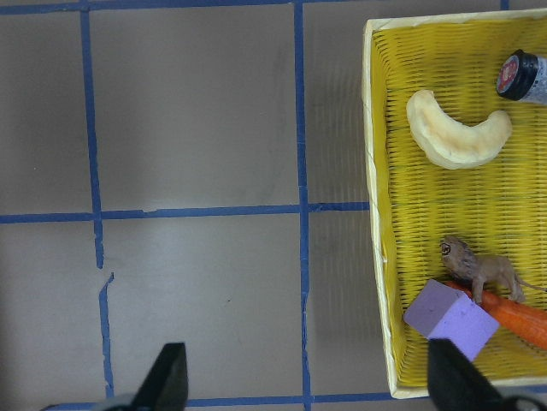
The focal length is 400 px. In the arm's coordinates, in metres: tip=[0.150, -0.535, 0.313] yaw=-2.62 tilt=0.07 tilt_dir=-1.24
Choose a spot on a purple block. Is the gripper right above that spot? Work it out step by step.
Purple block: pixel (441, 312)
Spot straight below the gripper: (284, 247)
Error right in the image ≈ 0.159 m
Error up in the image ≈ -0.063 m
Image right, in the arm's axes = (cos(yaw), sin(yaw)) = (cos(-2.62), sin(-2.62)) = (-0.867, -0.498)
Image up, in the arm's axes = (-sin(yaw), cos(yaw)) = (0.498, -0.867)
Move = error right · image right + error up · image up = 0.159 · (-0.867, -0.498) + (-0.063) · (0.498, -0.867) = (-0.169, -0.025) m
Goal = tip + move = (0.150, -0.535) + (-0.169, -0.025) = (-0.019, -0.560) m
Length of the move = √((-0.169)² + (-0.025)²) = 0.171 m
Lined up (within 0.02 m)? 0.171 ≥ 0.02, so no
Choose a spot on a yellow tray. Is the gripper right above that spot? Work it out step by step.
Yellow tray: pixel (450, 55)
Spot straight below the gripper: (284, 247)
Error right in the image ≈ 0.187 m
Error up in the image ≈ 0.212 m
Image right, in the arm's axes = (cos(yaw), sin(yaw)) = (cos(-2.62), sin(-2.62)) = (-0.867, -0.498)
Image up, in the arm's axes = (-sin(yaw), cos(yaw)) = (0.498, -0.867)
Move = error right · image right + error up · image up = 0.187 · (-0.867, -0.498) + 0.212 · (0.498, -0.867) = (-0.057, -0.277) m
Goal = tip + move = (0.150, -0.535) + (-0.057, -0.277) = (0.093, -0.812) m
Length of the move = √((-0.057)² + (-0.277)²) = 0.283 m
Lined up (within 0.02 m)? 0.283 ≥ 0.02, so no
